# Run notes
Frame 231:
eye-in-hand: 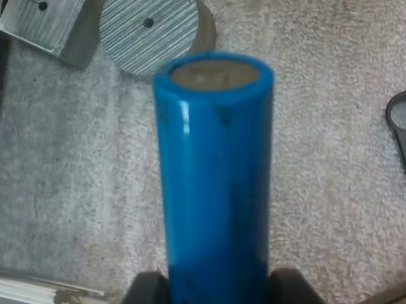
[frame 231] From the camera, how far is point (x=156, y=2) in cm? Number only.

27.9

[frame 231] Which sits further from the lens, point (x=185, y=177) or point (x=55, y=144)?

point (x=55, y=144)

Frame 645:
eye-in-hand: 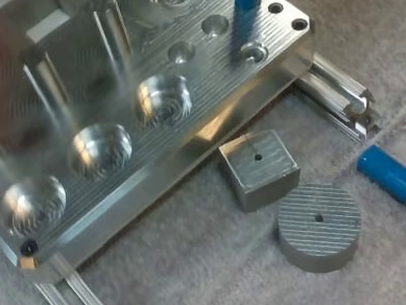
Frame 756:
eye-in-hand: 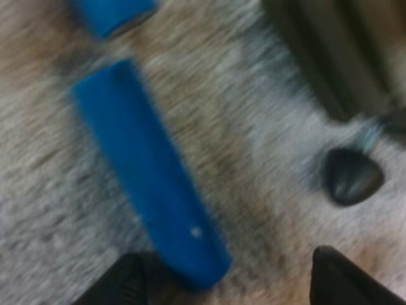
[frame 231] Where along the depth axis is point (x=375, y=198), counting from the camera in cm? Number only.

27.1

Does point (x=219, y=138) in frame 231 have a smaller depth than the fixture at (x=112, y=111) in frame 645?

Yes.

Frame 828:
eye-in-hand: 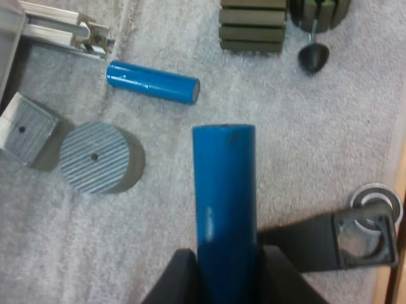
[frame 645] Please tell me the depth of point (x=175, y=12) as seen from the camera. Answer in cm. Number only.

44.2

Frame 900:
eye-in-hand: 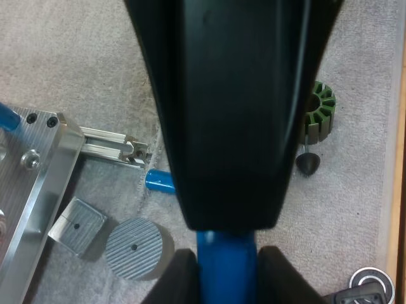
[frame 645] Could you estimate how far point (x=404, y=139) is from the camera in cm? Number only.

43.4

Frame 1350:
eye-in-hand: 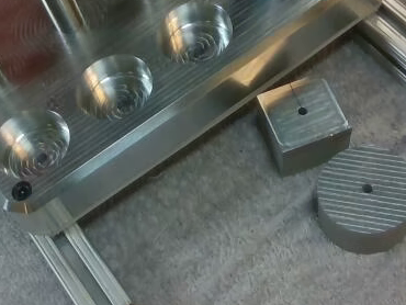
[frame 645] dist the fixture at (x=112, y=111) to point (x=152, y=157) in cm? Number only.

4.5

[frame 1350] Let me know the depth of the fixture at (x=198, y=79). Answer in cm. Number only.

34.8

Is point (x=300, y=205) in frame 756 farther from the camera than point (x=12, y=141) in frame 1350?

No.

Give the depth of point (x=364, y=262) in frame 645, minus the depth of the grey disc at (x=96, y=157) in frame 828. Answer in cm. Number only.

13.9

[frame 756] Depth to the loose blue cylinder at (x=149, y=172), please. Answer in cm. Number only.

10.1

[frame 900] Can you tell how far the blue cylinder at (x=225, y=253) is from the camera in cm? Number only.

8.7

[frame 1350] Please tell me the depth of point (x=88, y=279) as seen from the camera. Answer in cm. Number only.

34.1

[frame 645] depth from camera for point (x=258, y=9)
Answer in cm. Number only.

43.3

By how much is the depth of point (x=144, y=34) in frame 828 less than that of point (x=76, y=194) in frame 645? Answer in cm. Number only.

9.3

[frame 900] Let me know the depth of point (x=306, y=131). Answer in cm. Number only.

31.3

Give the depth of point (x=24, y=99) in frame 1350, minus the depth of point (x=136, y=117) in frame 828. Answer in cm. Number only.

7.6

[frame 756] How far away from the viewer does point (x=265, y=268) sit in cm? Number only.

13.0

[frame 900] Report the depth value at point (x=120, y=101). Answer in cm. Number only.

39.7

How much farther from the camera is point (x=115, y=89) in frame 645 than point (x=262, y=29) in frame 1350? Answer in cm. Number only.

5.8

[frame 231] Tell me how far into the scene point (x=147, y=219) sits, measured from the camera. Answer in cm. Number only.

30.0

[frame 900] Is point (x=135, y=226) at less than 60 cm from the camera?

Yes.

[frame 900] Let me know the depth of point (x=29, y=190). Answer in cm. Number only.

31.7

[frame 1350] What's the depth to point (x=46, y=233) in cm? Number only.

34.9

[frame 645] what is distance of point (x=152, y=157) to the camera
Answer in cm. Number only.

38.5

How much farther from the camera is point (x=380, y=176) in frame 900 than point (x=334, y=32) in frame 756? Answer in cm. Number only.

22.3

